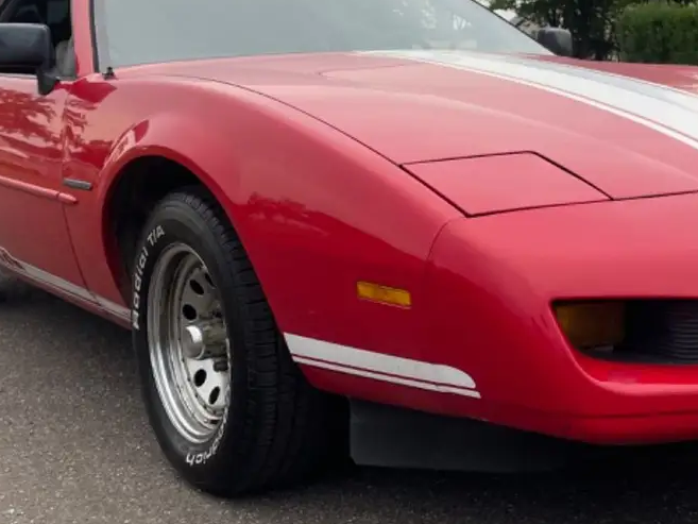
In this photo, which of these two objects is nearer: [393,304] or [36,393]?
[393,304]

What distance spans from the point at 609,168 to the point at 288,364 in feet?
2.44

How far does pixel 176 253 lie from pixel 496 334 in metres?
1.01

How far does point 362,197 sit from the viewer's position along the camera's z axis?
2.24m

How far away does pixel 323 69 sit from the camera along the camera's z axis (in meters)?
3.02

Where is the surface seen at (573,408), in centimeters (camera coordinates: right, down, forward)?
(36, 24, 202)

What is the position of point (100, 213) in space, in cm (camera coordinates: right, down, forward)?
(-59, -12, 309)

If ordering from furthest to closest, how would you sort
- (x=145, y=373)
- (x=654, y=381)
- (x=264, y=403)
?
1. (x=145, y=373)
2. (x=264, y=403)
3. (x=654, y=381)

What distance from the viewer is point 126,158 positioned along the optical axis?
2937 millimetres

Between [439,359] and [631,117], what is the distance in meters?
0.79

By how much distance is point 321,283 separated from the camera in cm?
232

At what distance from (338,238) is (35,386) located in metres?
1.85

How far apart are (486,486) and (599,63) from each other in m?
1.25

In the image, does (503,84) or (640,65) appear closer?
(503,84)

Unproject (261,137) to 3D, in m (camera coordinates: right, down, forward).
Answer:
(-0.17, -0.24, 2.50)

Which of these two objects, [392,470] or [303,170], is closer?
[303,170]

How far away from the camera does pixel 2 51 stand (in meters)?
3.47

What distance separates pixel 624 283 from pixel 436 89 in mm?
885

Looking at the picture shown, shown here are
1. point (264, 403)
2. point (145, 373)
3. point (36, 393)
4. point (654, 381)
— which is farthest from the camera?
point (36, 393)

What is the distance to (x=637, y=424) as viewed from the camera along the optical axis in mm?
2013

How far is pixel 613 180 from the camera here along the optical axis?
7.34 feet

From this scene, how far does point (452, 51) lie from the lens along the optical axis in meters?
3.53

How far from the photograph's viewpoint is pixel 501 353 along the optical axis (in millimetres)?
2034
